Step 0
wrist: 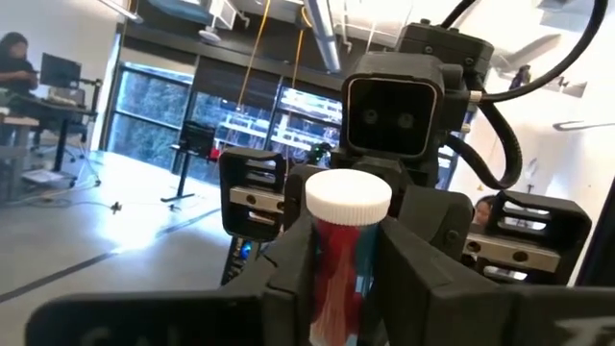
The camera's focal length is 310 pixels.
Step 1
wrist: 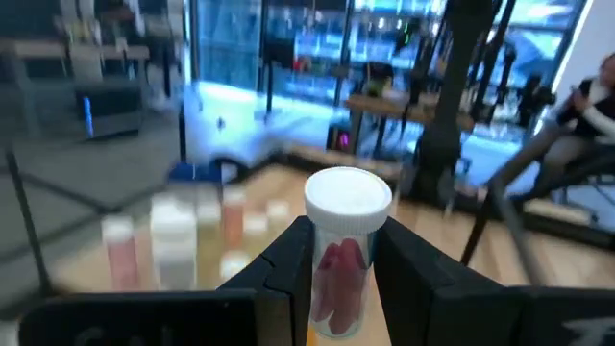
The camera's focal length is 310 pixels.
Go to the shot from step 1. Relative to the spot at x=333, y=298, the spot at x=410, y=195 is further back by 0.57 m.
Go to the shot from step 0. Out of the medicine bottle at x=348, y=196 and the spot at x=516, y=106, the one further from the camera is the spot at x=516, y=106.
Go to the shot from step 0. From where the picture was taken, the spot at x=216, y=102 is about 4.68 m away.
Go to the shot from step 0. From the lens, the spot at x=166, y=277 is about 2.43 m away.
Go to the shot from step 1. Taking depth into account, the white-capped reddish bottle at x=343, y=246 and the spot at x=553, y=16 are 5.15 m apart.
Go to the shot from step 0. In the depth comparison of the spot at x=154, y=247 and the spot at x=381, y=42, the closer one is the spot at x=154, y=247.
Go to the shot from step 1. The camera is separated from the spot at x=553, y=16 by 3.79 m.
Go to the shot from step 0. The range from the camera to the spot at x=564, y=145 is 4.02 m.
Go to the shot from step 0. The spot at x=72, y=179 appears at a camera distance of 3.55 m.
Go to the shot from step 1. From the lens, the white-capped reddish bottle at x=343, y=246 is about 0.09 m away.
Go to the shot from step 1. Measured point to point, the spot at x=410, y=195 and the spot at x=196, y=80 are 5.03 m apart.
